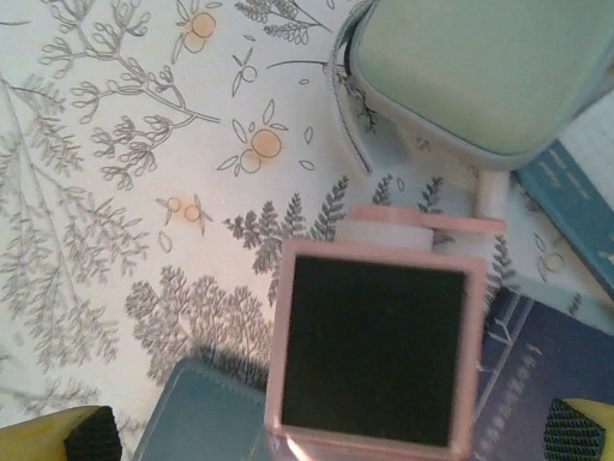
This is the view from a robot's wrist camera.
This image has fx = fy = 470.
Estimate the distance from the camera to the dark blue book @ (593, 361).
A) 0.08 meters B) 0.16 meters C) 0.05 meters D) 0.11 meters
B
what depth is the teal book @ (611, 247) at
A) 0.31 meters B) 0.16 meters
B
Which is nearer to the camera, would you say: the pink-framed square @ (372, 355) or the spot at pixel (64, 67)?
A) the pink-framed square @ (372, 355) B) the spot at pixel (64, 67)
A
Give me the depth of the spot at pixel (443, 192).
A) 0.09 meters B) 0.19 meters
B
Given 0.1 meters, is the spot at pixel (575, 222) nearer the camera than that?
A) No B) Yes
A
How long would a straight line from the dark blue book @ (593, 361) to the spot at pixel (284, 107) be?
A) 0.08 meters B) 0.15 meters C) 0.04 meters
B
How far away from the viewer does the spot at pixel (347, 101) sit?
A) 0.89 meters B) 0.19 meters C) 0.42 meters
B
